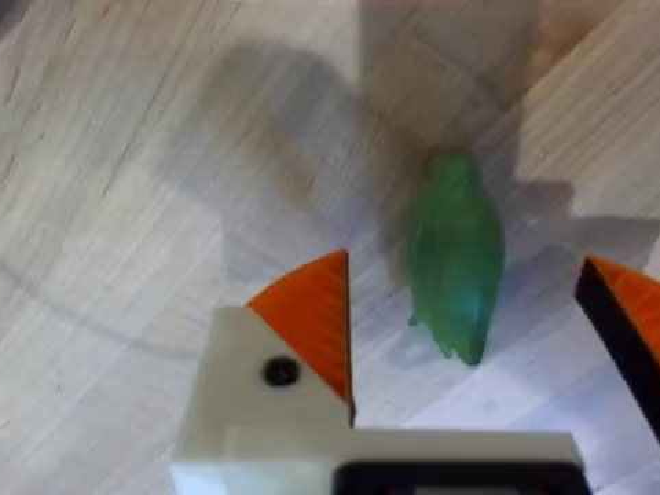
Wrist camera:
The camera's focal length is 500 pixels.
Prompt: Judging by depth only, is the surface at 197,136 nearer to the viewer than the surface at 422,360? Format: JSON
Response: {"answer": true}

Prompt: Depth estimate for the surface at 358,39, please. Report lengths in millimeters. Format: JSON
Response: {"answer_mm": 166}

Prompt: So which is further, the surface at 574,384 or the surface at 458,294? Format: JSON
Response: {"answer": "surface at 574,384"}

Prompt: What's the depth of the surface at 201,136 in this frame (millimeters)? Format: JSON
Response: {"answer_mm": 184}

Prompt: How much distance separates the camera from the surface at 281,51 (millimeters)? Format: JSON
Response: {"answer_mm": 169}

